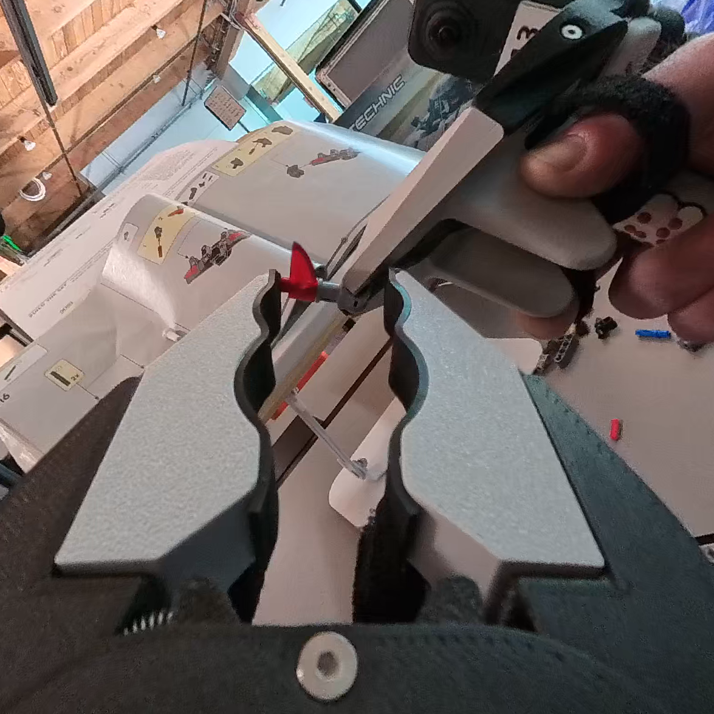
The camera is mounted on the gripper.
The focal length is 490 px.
1. Does the worktop located at <695, 425> appear deeper in the image than the small grey connector located at <332, 291>?
yes
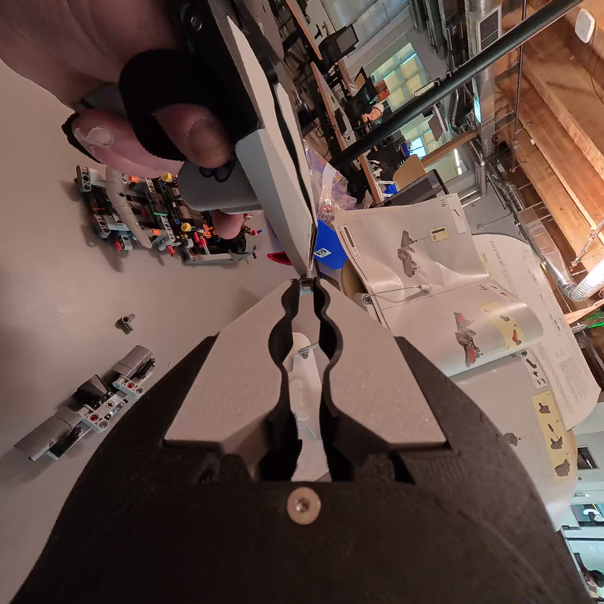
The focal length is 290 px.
2. Does the grey subassembly located at <84, 410> appear deeper in the image than the dark connector located at <126, 322>?
no
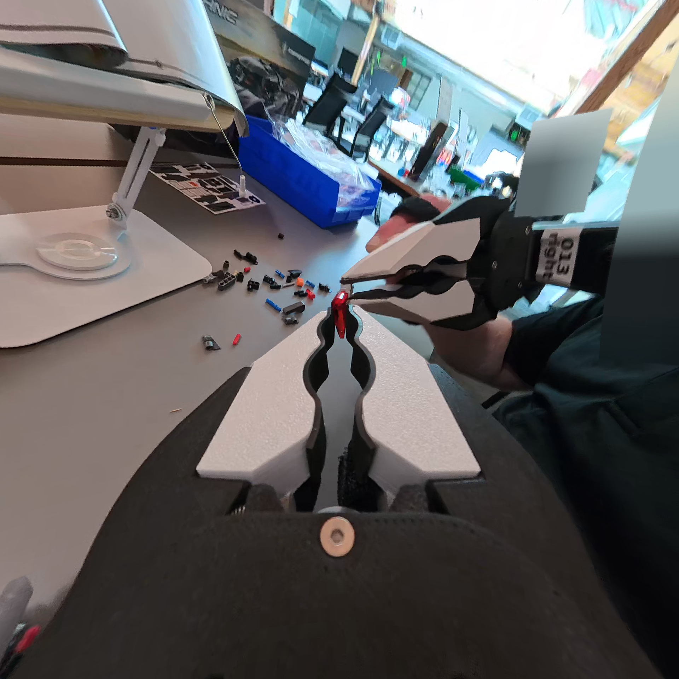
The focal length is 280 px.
3. Does the table located at <110, 404> appear deeper in the image than the white stand located at <92, 264>?
no
